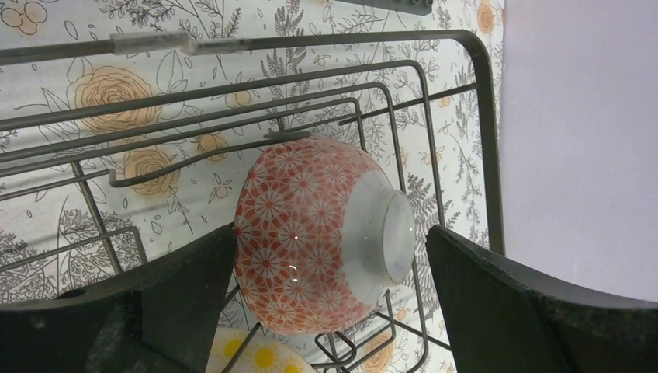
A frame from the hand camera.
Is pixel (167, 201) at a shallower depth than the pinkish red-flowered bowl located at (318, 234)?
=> no
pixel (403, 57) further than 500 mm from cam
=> no
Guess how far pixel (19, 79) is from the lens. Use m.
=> about 0.162 m
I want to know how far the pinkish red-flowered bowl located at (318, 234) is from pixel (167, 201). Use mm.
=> about 112 mm
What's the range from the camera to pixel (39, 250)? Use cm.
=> about 17.3 cm
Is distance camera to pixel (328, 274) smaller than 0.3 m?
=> yes
